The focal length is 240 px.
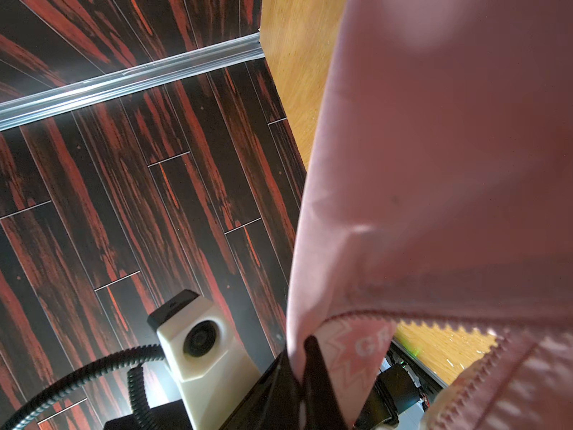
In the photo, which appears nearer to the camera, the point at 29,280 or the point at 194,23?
the point at 194,23

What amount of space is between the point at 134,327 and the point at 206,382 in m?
0.63

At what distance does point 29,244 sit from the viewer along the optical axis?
605 mm

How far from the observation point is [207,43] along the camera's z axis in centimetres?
61.7

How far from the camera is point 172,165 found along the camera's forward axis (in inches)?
25.76

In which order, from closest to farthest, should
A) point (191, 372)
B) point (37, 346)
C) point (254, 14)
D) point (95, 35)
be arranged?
point (191, 372), point (95, 35), point (254, 14), point (37, 346)

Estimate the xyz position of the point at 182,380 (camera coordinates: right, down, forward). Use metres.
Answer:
(-0.059, 0.088, 0.141)

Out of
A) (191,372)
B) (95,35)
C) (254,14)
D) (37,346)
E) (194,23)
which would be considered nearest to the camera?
(191,372)

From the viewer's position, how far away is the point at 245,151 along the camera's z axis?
68.8 centimetres

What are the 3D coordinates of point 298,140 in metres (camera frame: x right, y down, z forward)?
(0.034, -0.176, 0.602)

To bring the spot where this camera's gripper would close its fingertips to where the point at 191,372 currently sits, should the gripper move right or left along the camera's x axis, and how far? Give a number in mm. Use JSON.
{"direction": "left", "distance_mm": 58}

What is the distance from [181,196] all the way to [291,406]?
669mm

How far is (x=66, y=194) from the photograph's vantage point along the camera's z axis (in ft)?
2.02

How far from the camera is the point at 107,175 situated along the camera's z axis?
2.063 ft

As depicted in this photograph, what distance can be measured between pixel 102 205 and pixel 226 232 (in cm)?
31.0

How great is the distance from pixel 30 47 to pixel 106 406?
0.76 m

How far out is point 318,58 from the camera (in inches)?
14.43

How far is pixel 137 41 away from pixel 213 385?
25.06 inches

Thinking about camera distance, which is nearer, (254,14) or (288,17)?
(288,17)

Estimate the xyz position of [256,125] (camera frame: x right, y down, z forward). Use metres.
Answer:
(-0.082, -0.240, 0.692)

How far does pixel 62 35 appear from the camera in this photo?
0.45 metres

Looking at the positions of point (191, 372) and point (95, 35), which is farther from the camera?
point (95, 35)

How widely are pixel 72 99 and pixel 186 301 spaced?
0.70m

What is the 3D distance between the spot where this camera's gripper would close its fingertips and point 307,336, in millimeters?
17

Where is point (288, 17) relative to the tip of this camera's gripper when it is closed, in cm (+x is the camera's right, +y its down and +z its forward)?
(0.1, -36.9, 31.6)

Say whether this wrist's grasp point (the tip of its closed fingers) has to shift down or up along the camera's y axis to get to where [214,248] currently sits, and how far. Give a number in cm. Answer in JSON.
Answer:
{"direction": "down", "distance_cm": 3.9}

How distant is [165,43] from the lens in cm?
56.1
